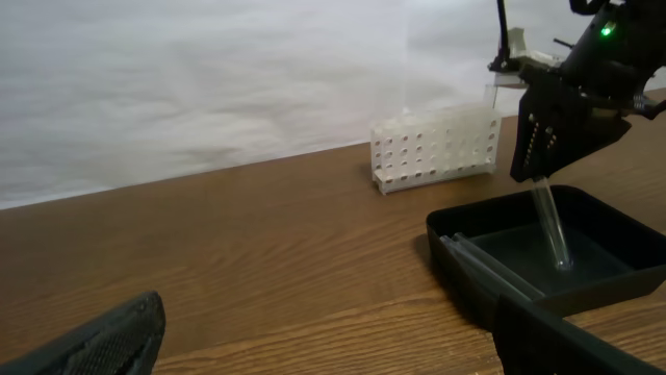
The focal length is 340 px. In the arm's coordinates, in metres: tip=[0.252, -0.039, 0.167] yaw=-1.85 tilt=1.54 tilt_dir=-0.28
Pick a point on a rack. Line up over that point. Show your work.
Rack: pixel (436, 148)
Going straight down, the gripper lands: below the picture
Offset right in the picture ≈ 0.121 m
Offset up in the picture ≈ 0.387 m
Picture right, in the arm's axes = (cos(yaw), sin(yaw)) = (cos(-1.85), sin(-1.85)) = (-0.276, -0.961)
Picture up, in the arm's axes = (-sin(yaw), cos(yaw)) = (0.961, -0.276)
Move = offset right * picture right + offset up * picture up = 0.121 * (-0.276, -0.961) + 0.387 * (0.961, -0.276) = (0.339, -0.223) m
New position = tip + move = (0.252, -0.039) + (0.339, -0.223) = (0.591, -0.262) m
Length of the move = sqrt(0.339^2 + (-0.223)^2) = 0.406 m
Lined up to begin with (within 0.02 m)? 0.406 >= 0.02, so no
